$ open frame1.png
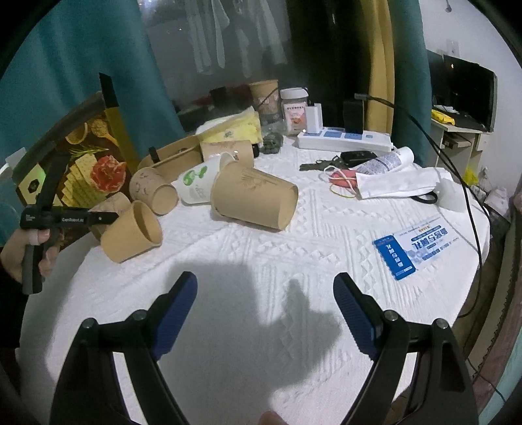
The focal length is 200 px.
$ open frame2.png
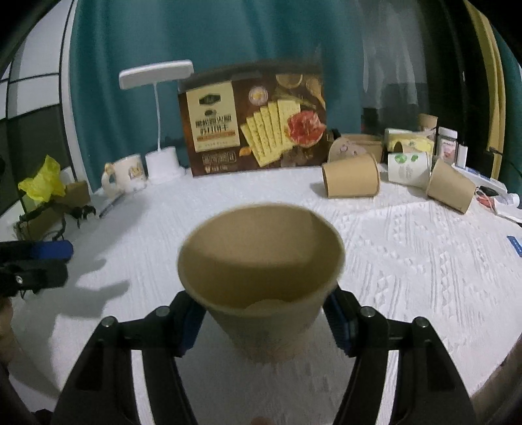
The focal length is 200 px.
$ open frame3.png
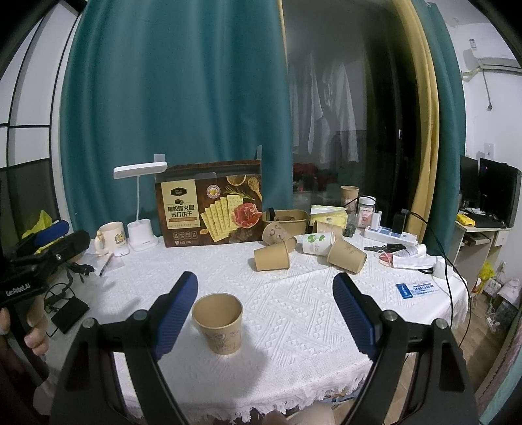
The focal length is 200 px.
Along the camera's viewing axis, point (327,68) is 1054 mm out.
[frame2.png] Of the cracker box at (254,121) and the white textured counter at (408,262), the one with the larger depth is the cracker box.
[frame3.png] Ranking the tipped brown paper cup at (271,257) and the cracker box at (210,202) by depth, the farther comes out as the cracker box.
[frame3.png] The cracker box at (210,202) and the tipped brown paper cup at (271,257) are 250 mm apart.
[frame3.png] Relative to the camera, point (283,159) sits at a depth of 648 mm.
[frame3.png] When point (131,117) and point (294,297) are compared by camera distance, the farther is point (131,117).
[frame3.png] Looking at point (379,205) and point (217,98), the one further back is point (379,205).
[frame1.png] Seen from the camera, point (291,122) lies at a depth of 419 mm.
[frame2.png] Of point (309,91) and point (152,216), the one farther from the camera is point (309,91).
